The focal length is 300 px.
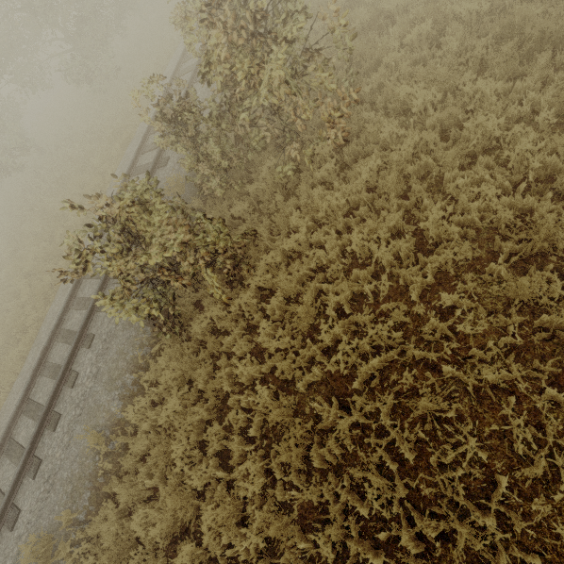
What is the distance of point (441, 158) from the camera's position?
5.87m

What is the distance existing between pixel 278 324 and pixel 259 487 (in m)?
2.79

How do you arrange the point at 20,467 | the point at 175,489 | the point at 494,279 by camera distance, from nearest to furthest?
the point at 494,279 < the point at 175,489 < the point at 20,467

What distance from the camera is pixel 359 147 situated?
680cm

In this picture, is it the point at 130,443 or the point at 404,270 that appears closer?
the point at 404,270

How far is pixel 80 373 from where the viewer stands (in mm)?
7855

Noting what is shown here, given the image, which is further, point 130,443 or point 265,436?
point 130,443

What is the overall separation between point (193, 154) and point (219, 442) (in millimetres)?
6665

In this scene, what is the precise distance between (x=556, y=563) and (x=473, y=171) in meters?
5.54

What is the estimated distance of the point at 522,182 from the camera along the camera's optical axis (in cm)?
485

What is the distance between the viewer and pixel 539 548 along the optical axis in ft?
11.2

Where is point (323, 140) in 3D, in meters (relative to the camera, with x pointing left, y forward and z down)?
(-1.00, 7.25, -3.40)

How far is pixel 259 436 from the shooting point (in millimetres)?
5579

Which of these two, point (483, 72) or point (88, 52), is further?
point (88, 52)

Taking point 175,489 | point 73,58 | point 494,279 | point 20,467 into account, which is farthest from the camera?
point 73,58

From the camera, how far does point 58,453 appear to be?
7145 mm

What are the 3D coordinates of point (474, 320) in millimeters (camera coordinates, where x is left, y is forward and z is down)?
(-2956, 4671, 588)

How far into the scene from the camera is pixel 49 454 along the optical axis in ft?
23.6

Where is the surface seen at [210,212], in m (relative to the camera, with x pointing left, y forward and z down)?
(2.02, 8.53, -1.96)

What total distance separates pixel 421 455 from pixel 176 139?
8105 mm

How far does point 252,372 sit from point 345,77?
734 cm

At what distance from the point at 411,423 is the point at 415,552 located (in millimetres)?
1486

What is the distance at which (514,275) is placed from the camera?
4539 millimetres
